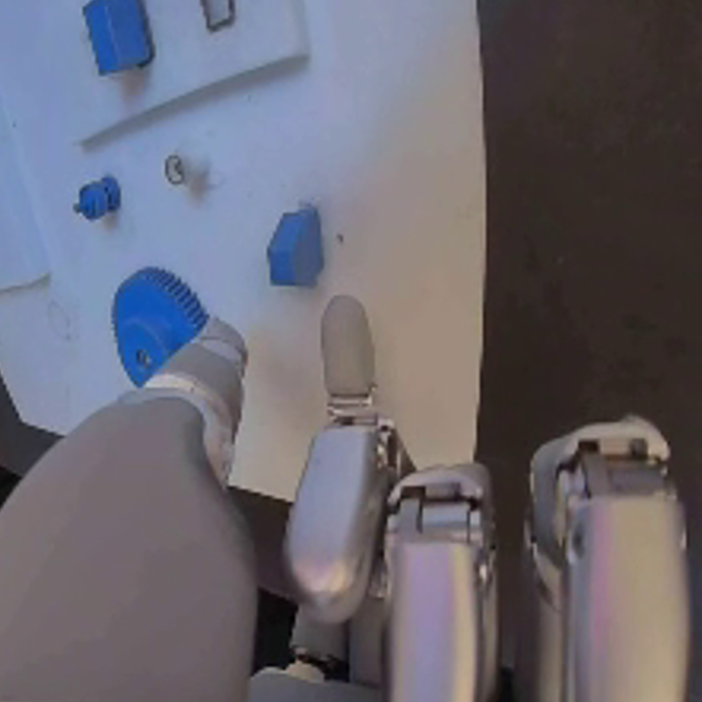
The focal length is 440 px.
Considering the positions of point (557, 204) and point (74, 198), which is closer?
point (557, 204)

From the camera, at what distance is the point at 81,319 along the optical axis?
229mm

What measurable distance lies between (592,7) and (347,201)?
9.6cm

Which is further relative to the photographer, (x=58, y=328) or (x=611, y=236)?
(x=58, y=328)

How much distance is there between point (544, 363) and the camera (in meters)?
0.157

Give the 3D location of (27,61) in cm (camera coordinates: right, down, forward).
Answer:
(-15.3, -12.3, 16.1)

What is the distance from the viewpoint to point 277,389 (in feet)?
0.656

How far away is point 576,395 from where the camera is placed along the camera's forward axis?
0.513 ft

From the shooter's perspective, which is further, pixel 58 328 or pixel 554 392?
pixel 58 328

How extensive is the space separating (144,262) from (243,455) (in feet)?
0.315

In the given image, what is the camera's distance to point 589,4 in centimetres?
10.6

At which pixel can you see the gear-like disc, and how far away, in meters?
[157,322], 0.185 meters

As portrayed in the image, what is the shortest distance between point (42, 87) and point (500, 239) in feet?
0.695

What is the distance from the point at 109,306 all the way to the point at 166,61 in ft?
0.394

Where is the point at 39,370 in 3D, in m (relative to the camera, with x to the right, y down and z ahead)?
(-0.231, 0.005, 0.270)

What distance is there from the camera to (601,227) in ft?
0.430

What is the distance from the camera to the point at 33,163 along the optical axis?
0.189 metres

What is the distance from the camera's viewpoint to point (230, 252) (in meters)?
0.178
